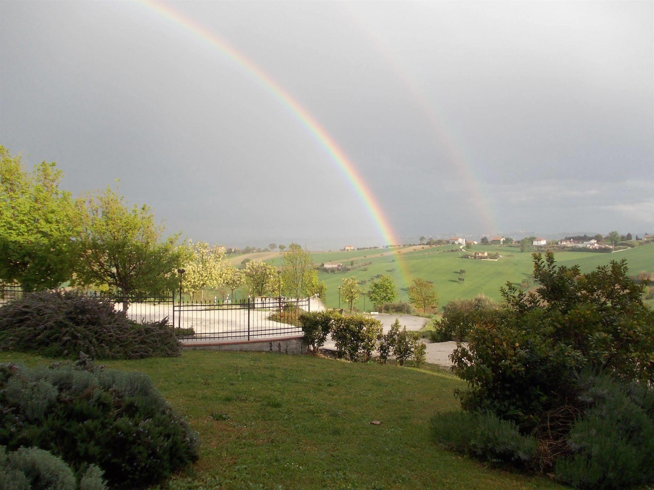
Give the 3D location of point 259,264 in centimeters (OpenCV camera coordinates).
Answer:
(-765, 228, 4559)

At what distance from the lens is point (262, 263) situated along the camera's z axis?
46344mm

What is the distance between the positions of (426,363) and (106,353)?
12.1 m

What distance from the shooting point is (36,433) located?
2973mm

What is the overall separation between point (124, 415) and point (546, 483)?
4077 mm

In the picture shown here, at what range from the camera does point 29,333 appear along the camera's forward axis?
9266mm

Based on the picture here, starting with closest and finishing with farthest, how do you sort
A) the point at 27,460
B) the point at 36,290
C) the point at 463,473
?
1. the point at 27,460
2. the point at 463,473
3. the point at 36,290

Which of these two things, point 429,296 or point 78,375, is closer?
point 78,375

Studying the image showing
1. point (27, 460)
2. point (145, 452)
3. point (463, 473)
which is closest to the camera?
point (27, 460)

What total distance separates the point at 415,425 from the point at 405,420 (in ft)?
0.83

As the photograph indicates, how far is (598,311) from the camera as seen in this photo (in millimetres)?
5539

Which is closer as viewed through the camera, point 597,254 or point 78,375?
point 78,375

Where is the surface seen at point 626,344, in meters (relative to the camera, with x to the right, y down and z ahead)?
(3.84, 1.28, 5.13)

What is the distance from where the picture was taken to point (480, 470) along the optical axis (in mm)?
4211

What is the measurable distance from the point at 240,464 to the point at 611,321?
499cm

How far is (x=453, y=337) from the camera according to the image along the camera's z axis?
76.7ft

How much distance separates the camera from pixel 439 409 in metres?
6.89

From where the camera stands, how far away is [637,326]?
16.4 ft

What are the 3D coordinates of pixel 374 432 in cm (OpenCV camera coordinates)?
(64, 249, 532)

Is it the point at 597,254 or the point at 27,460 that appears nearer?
the point at 27,460

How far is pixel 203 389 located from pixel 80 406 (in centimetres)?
372

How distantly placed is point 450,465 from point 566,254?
7253cm

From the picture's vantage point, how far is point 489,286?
6662 centimetres
